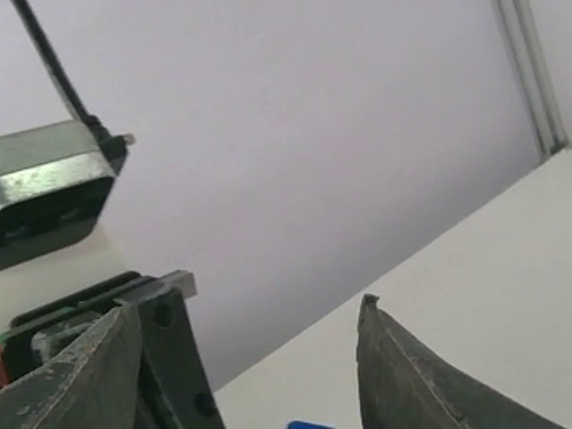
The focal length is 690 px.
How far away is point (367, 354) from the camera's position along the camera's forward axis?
13.3 centimetres

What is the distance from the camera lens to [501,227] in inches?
34.19

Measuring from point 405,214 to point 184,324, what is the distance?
0.751 metres

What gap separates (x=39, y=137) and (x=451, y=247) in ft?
2.411

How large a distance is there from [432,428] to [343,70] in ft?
2.623

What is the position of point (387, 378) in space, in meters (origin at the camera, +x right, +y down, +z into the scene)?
(0.017, 0.028, 0.115)

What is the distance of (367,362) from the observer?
13.2 cm

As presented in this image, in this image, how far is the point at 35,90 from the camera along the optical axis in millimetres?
723

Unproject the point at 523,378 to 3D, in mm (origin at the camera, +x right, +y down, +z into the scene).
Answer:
(223, 155, 651)

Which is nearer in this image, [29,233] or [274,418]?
[29,233]

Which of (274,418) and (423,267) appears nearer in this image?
(274,418)

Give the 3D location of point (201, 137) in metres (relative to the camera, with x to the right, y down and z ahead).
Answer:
(-0.100, -0.089, 0.811)

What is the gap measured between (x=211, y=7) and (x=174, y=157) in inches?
6.83

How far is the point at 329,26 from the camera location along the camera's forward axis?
836mm

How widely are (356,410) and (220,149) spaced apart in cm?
33.9

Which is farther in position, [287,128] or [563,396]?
[287,128]

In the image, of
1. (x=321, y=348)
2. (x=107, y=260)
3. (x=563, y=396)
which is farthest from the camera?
(x=321, y=348)

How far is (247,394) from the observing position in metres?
0.804

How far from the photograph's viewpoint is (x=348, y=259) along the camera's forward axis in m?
0.937

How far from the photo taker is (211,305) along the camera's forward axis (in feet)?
2.873

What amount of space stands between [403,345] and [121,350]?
5.0cm

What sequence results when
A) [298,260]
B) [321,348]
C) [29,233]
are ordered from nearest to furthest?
[29,233]
[321,348]
[298,260]

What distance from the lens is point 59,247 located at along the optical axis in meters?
0.226
